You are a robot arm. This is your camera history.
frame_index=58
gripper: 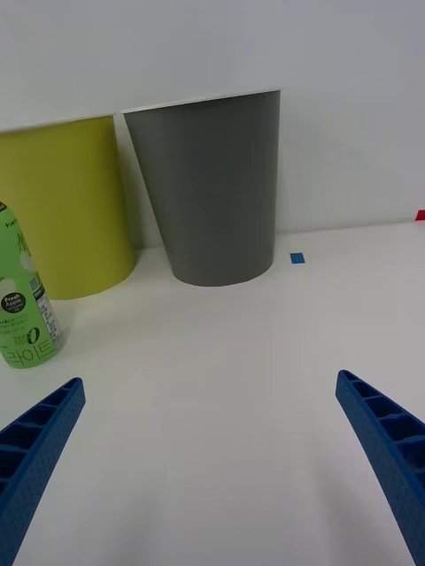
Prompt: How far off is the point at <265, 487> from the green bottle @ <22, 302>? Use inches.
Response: 10.7 in

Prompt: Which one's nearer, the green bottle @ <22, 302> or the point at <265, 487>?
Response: the point at <265, 487>

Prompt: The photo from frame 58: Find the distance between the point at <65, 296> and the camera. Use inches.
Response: 19.4 in

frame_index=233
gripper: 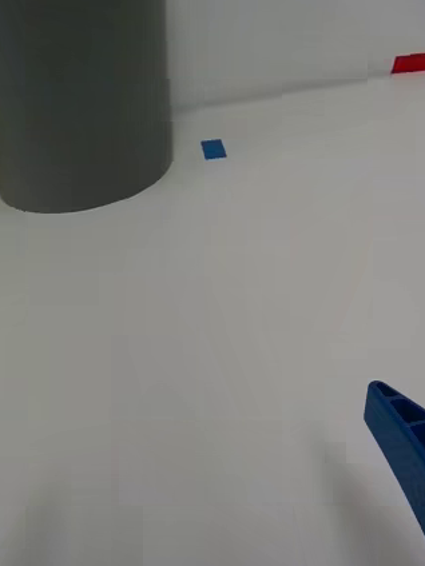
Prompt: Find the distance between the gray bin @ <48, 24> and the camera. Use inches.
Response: 11.9 in

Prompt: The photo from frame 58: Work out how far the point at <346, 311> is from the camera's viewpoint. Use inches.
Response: 15.2 in

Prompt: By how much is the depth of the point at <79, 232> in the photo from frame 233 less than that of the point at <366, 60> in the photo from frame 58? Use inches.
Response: 4.5 in

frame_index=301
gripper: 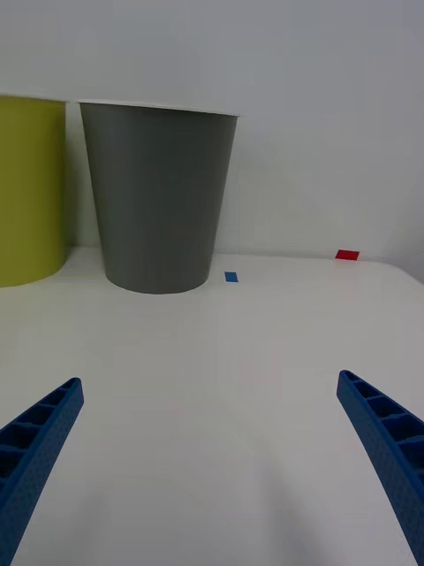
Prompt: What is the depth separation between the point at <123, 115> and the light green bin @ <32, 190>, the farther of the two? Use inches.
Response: 2.3 in

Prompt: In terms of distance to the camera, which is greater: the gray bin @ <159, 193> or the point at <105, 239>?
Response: the point at <105, 239>

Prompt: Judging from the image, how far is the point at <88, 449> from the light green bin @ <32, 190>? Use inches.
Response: 12.4 in

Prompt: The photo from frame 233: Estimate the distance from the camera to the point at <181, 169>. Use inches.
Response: 17.2 in

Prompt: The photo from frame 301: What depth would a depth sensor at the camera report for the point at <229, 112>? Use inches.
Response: 21.1 in

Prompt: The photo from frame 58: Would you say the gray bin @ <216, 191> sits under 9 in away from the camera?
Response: no

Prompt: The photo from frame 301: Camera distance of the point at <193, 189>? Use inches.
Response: 16.3 in

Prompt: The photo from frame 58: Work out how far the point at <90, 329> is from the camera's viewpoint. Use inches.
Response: 16.5 in

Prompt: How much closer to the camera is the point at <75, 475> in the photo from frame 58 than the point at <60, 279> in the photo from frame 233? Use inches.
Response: 3.2 in

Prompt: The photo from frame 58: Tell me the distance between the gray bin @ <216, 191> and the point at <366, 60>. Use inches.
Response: 12.1 in

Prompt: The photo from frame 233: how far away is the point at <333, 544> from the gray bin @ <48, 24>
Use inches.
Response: 12.1 in

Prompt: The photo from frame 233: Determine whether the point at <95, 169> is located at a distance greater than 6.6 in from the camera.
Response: yes

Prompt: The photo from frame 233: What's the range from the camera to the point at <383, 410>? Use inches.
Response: 5.7 in

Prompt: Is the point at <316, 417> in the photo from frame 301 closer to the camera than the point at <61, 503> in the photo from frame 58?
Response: no

